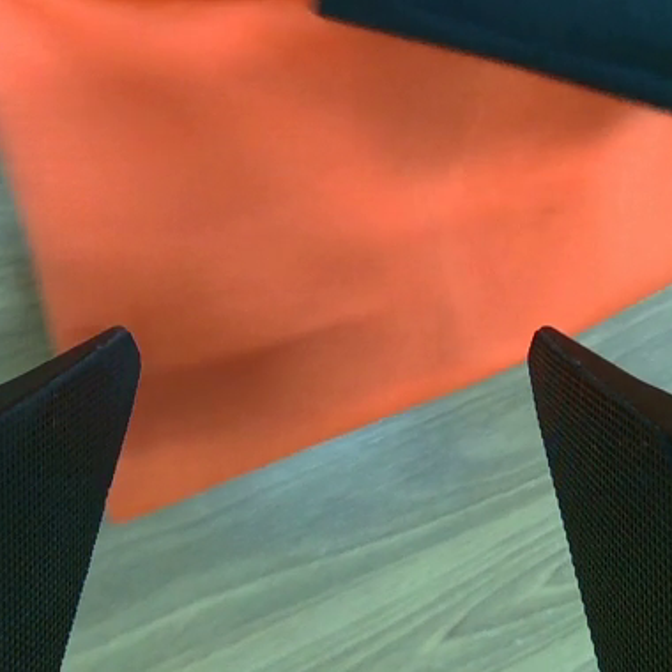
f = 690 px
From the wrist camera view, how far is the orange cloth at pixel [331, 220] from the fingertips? ~4.3 centimeters
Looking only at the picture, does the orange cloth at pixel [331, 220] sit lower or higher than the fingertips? higher
